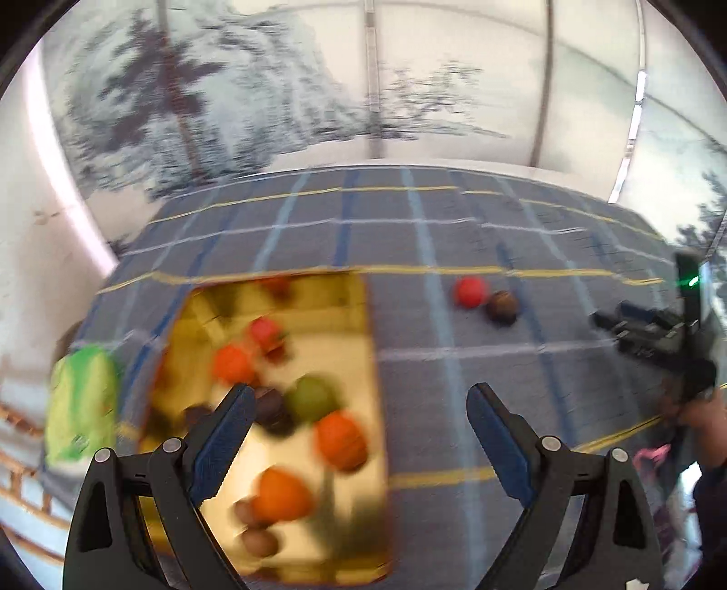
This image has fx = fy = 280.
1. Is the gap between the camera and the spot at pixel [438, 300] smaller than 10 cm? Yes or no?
No
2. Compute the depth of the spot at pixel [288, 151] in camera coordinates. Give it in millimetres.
About 636 mm
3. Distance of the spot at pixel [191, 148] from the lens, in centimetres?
About 56 cm
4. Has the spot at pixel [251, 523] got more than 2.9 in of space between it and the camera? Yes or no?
Yes
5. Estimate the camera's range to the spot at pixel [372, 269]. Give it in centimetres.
About 32 cm
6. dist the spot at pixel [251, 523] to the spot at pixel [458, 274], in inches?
About 12 in
